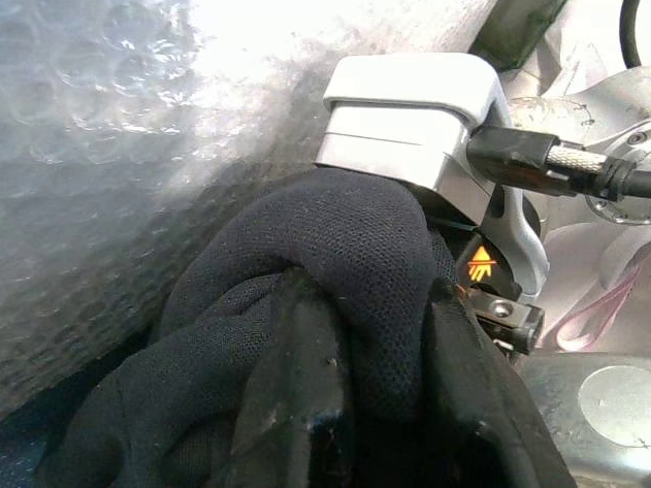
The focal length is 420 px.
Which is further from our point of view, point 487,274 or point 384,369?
point 487,274

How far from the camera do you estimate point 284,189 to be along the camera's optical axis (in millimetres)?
95

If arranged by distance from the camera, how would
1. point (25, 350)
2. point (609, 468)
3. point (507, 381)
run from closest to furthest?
point (507, 381) < point (25, 350) < point (609, 468)

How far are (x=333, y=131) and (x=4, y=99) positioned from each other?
0.068m

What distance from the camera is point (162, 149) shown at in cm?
10.2

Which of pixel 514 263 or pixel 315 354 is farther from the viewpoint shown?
pixel 514 263

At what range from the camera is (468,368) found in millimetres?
61

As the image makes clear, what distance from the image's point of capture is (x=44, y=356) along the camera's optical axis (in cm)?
13.1

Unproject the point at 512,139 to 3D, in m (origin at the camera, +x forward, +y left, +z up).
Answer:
(0.088, -0.039, 0.022)

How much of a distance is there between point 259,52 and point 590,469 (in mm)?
296

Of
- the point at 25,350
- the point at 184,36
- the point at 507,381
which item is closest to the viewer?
the point at 507,381

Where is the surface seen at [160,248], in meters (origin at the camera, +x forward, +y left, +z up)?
(0.133, 0.052, -0.001)

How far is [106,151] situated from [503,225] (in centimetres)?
10.8

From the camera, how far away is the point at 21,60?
65mm

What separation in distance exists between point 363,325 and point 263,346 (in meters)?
0.026

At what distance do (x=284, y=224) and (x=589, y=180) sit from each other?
0.199 feet

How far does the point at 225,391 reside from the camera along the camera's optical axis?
0.092m

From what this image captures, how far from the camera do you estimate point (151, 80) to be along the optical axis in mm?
85

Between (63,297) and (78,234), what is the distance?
0.084 ft

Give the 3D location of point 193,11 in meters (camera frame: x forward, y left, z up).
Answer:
(0.081, 0.026, 0.045)

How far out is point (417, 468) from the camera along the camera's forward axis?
6.8 cm

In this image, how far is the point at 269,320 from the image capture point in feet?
0.286

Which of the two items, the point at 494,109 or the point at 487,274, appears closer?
the point at 494,109
